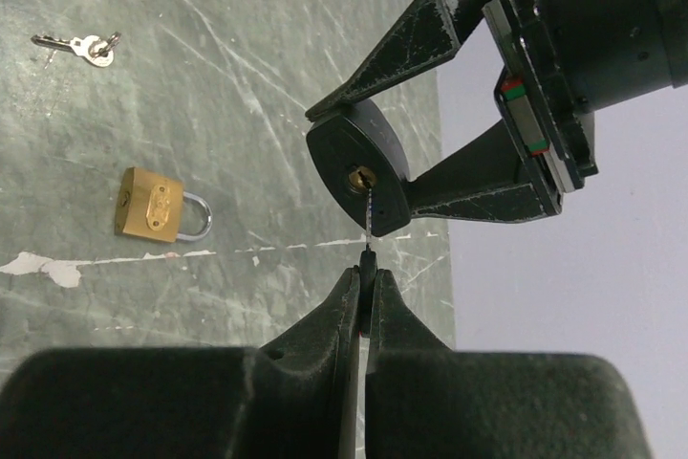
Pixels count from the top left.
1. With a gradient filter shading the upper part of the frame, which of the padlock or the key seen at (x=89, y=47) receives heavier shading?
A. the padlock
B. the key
B
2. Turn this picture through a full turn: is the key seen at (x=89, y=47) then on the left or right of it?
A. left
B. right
A
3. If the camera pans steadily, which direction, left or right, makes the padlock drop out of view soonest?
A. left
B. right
B
